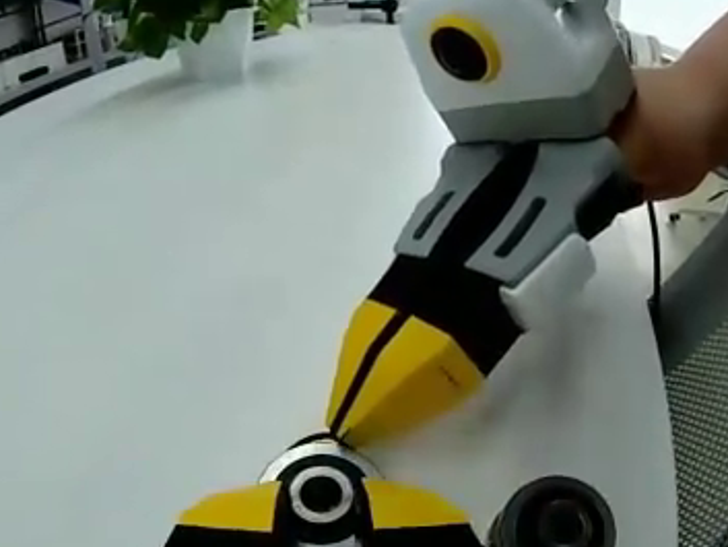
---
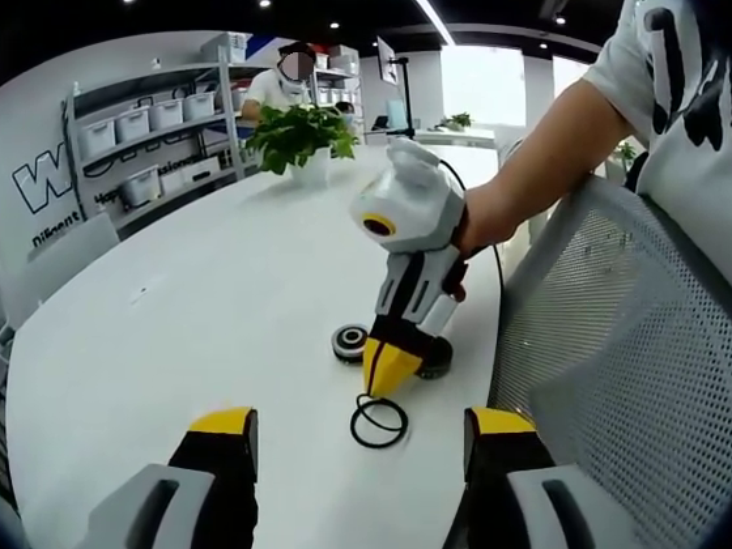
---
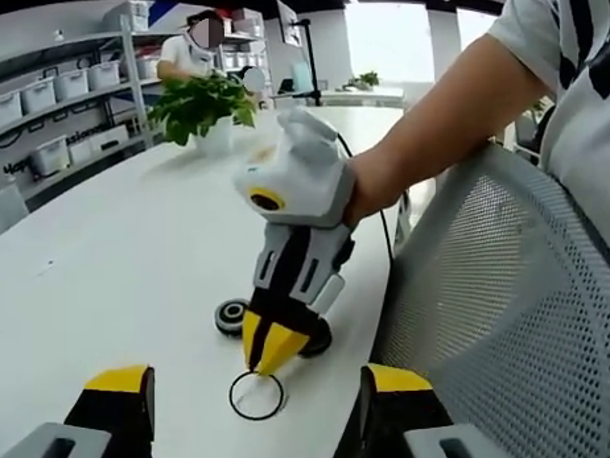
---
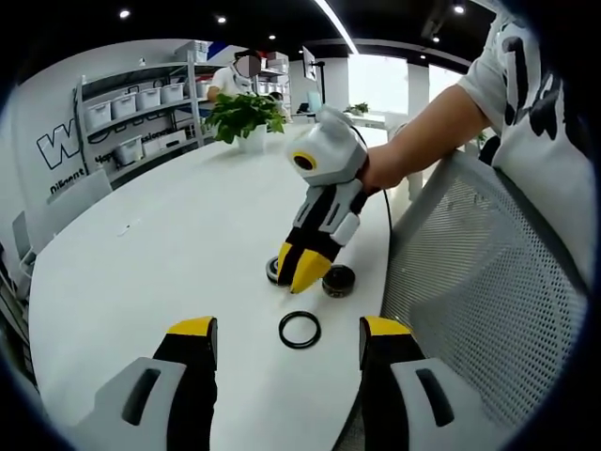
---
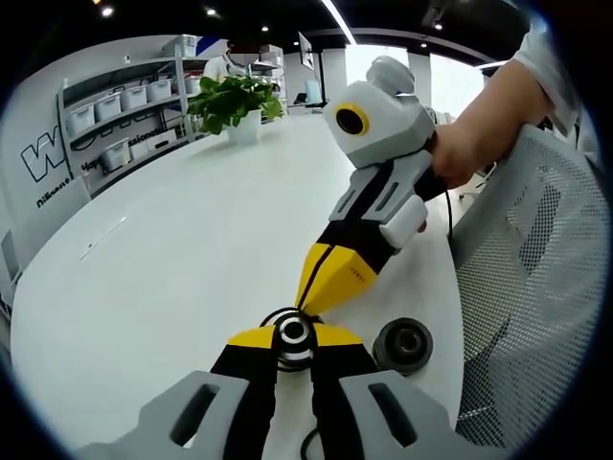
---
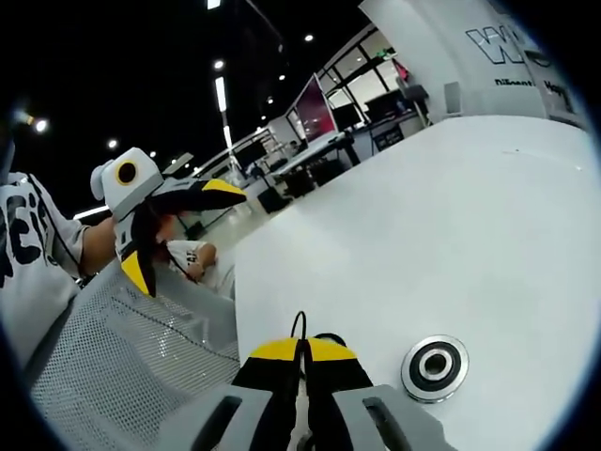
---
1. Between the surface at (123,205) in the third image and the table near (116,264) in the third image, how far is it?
296mm.
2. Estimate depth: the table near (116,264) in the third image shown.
382mm.
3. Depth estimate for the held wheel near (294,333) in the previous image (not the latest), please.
123mm.
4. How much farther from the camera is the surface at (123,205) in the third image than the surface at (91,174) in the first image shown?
236mm.
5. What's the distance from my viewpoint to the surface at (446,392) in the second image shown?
221mm.
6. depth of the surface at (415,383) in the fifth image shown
95mm.
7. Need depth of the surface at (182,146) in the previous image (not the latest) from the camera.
2185mm.
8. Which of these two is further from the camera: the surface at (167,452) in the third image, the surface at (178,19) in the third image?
The surface at (178,19) in the third image.
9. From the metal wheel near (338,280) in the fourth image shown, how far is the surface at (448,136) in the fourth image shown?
258mm.
